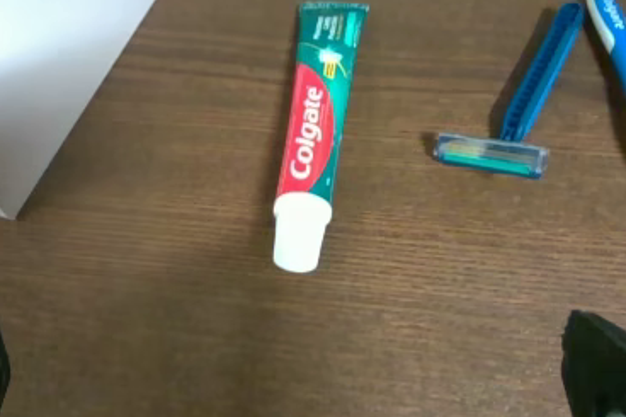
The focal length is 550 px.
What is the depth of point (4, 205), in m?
0.213
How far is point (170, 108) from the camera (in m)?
0.251
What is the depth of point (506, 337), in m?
0.188
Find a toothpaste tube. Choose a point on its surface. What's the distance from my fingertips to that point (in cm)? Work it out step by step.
Where the fingertips would meet: at (269, 347), depth ~ 9.5 cm
Toothpaste tube: at (330, 19), depth ~ 26.0 cm
Ahead = object depth - fingertip depth = 26.0 - 9.5 = 16.5 cm
Right of the fingertips ~ 2.9 cm
Down from the fingertips ~ -9.3 cm
Straight-line distance = sqrt(ahead**2 + right**2 + down**2) = sqrt(16.5**2 + 2.9**2 + (-9.3)**2) = 19.2 cm
